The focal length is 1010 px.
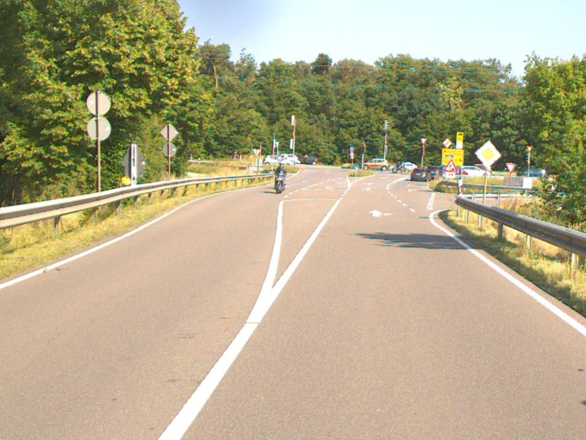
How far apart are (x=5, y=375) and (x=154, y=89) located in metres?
33.4

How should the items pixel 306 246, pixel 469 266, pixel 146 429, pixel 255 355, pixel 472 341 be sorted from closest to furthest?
pixel 146 429
pixel 255 355
pixel 472 341
pixel 469 266
pixel 306 246

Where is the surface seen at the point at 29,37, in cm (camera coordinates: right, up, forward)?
(-593, 393, 2338)

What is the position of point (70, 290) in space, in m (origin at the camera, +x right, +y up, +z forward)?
(-2.71, -0.82, 12.82)

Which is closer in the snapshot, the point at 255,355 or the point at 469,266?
the point at 255,355

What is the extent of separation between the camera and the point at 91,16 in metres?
20.8

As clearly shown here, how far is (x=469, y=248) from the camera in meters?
19.9

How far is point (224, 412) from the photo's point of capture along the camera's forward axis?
653cm

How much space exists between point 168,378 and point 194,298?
4.57 meters

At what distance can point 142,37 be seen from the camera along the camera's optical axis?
131ft

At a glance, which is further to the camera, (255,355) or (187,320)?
(187,320)

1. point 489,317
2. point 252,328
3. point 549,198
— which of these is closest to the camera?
point 252,328

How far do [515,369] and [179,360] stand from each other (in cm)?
269

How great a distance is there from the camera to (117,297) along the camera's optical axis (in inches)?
481

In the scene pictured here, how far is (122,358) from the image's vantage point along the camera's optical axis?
8.39 metres

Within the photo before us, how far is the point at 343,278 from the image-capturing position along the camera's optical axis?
14493 millimetres

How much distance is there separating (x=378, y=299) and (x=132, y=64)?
29536mm

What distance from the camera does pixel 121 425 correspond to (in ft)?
20.5

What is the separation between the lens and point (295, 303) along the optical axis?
38.5 feet

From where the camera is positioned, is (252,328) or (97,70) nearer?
(252,328)

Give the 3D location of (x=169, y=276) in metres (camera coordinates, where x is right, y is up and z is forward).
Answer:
(-1.72, -0.75, 14.54)

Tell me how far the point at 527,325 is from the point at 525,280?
4.35m

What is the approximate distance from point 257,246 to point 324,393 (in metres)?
12.9
